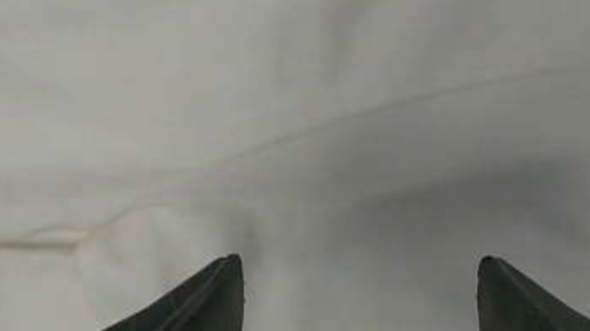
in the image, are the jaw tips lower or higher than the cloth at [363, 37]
In the image, the jaw tips appear lower than the cloth at [363, 37].
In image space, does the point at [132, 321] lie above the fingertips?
No.
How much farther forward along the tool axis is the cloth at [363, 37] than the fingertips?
Still 57 mm.
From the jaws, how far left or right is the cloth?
Estimate: 1 mm right.
